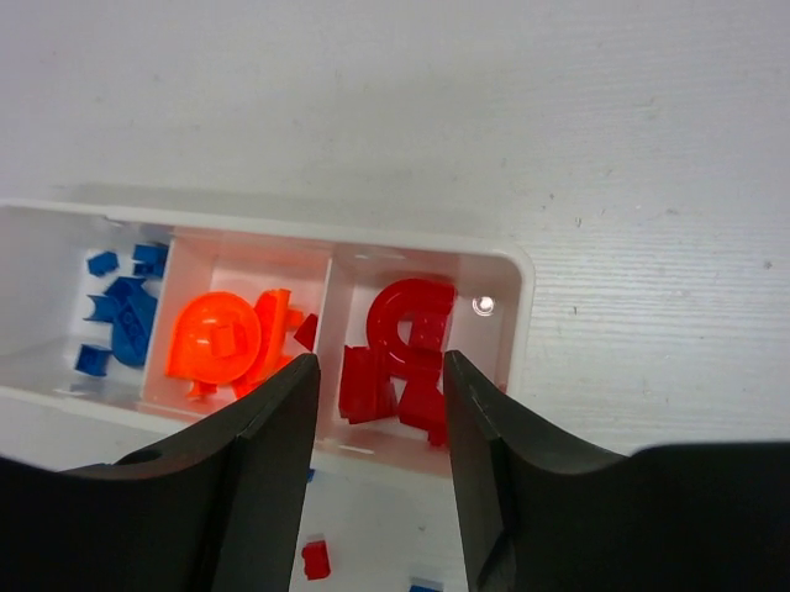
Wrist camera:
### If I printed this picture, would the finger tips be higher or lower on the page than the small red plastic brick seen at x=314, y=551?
higher

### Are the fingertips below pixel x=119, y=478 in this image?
no

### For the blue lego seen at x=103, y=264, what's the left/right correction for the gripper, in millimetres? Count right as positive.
-174

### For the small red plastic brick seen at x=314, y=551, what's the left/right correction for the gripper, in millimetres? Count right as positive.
-37

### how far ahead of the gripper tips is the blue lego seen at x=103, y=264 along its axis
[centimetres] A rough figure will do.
13

